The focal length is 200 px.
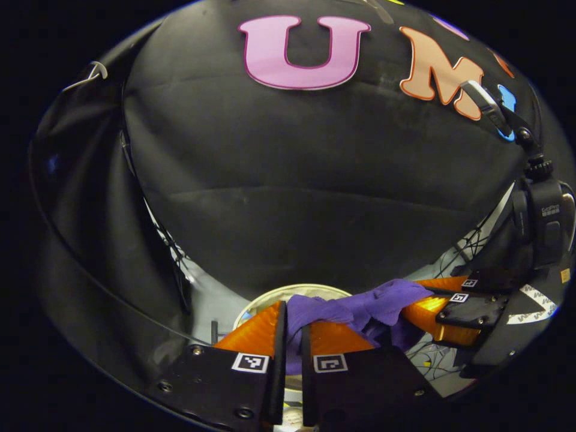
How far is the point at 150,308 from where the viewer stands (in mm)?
425

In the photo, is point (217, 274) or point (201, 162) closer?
point (201, 162)

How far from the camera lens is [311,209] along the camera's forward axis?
1.646 feet

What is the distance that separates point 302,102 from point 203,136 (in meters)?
0.239

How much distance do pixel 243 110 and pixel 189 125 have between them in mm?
138

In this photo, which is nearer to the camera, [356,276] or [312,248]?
[312,248]

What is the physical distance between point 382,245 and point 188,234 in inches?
25.52

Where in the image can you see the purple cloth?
(357, 309)

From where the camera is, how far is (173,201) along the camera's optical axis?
484 mm

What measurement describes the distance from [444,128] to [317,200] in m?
0.433

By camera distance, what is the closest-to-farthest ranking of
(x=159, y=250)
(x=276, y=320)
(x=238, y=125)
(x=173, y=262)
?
1. (x=276, y=320)
2. (x=238, y=125)
3. (x=159, y=250)
4. (x=173, y=262)

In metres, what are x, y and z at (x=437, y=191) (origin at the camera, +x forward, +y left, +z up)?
(0.451, -0.451, 0.087)

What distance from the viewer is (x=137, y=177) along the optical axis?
444 millimetres

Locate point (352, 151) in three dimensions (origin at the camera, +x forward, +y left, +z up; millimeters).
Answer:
(399, -146, 169)

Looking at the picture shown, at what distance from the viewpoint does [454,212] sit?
488mm

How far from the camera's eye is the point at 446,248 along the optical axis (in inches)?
24.08

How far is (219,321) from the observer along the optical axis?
0.716 meters

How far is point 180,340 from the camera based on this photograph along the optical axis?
1.858 ft
